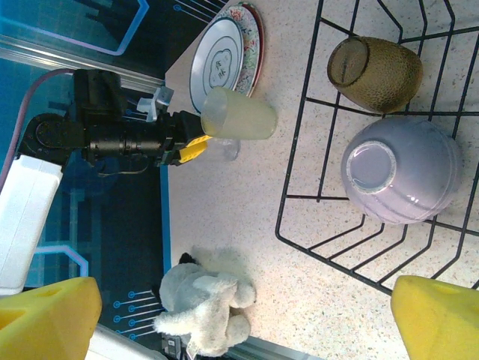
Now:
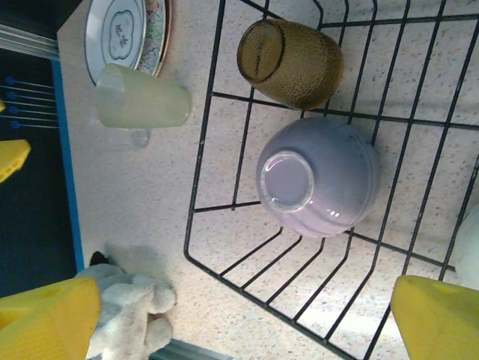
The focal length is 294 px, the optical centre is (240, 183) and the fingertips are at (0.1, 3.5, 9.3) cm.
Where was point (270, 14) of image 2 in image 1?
[355, 35]
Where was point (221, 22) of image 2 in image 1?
[314, 43]
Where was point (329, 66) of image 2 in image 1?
[409, 71]
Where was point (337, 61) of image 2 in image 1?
[417, 68]
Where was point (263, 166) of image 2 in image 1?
[348, 157]
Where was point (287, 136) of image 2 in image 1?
[370, 131]
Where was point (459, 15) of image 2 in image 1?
out of view
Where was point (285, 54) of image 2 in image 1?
[370, 61]
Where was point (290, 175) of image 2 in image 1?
[374, 161]
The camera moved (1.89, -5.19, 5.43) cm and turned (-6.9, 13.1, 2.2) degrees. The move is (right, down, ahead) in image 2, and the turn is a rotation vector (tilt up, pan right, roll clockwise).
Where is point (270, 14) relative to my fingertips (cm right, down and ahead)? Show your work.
Same point in image 1: (355, 35)
Lens distortion: small
Corrected for the turn = (355, 35) rotated by (6.9, -13.1, -2.2) degrees = (282, -5)
Parallax in y = -5 - 14 = -19 px
Pixels from centre = -5 - 183 = -188 px
Depth = (focal length · move down - pixels from centre · move ahead) / parallax = (294 · (-5.19) - (-188) · 5.43) / (-19) = (-1525.86 - (-1020.84)) / (-19) = -505.02 / (-19) = 26.6 cm
Right of the camera = (x - centre x) · depth / focal length = (270 - 240) · 26.6 / 294 = 2.7 cm
Down from the camera = (y - centre y) · depth / focal length = (14 - 183) · 26.6 / 294 = -15.3 cm
Offset = (right, down, depth) - fingertips = (2.7, -15.3, 26.6) - (0.1, 3.5, 9.3) = (2.6, -18.8, 17.3) cm
Would the fingertips close on that exact spot? no
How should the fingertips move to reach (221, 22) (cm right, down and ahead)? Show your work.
Same point in image 1: (314, 43)
Lens distortion: small
Corrected for the turn = (314, 43) rotated by (6.9, -13.1, -2.2) degrees = (242, 0)
Parallax in y = 0 - 22 = -22 px
Pixels from centre = 0 - 183 = -183 px
Depth = (focal length · move down - pixels from centre · move ahead) / parallax = (294 · (-5.19) - (-183) · 5.43) / (-22) = (-1525.86 - (-993.69)) / (-22) = -532.17 / (-22) = 24.2 cm
Right of the camera = (x - centre x) · depth / focal length = (221 - 240) · 24.2 / 294 = -1.6 cm
Down from the camera = (y - centre y) · depth / focal length = (22 - 183) · 24.2 / 294 = -13.3 cm
Offset = (right, down, depth) - fingertips = (-1.6, -13.3, 24.2) - (0.1, 3.5, 9.3) = (-1.7, -16.8, 14.9) cm
Would the fingertips close on that exact spot? no
